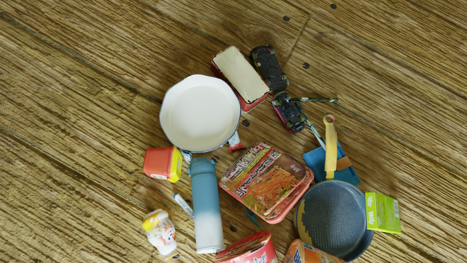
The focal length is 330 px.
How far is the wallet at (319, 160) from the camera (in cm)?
87.7
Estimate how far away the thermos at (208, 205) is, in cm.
78.2
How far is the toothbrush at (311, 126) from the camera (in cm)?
89.6
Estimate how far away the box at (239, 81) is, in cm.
90.1
